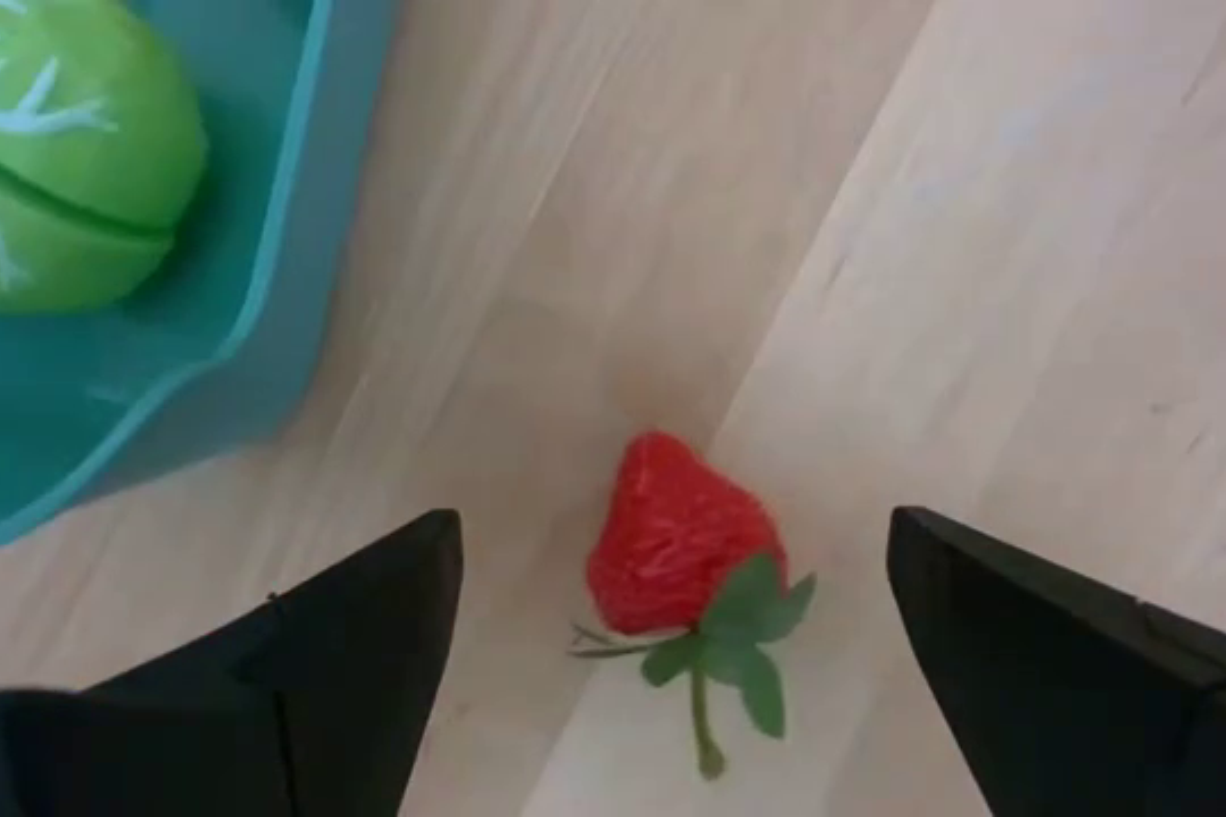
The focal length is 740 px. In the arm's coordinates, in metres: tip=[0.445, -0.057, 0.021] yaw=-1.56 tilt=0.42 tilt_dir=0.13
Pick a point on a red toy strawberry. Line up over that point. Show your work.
Red toy strawberry: at (686, 559)
Going straight down, the gripper lands at: (674, 537)
Offset right in the picture ~ 0.002 m
Offset up in the picture ~ -0.003 m
Picture right, in the arm's axes = (cos(yaw), sin(yaw)) = (cos(-1.56), sin(-1.56)) = (0.011, -1.000)
Picture up, in the arm's axes = (-sin(yaw), cos(yaw)) = (1.000, 0.011)
Move = offset right * picture right + offset up * picture up = 0.002 * (0.011, -1.000) + (-0.003) * (1.000, 0.011) = (-0.003, -0.002) m
New position = tip + move = (0.445, -0.057) + (-0.003, -0.002) = (0.442, -0.059) m
Distance to move = sqrt((-0.003)**2 + (-0.002)**2) = 0.004 m
Lined up to begin with (within 0.02 m)? 0.004 < 0.02, so yes
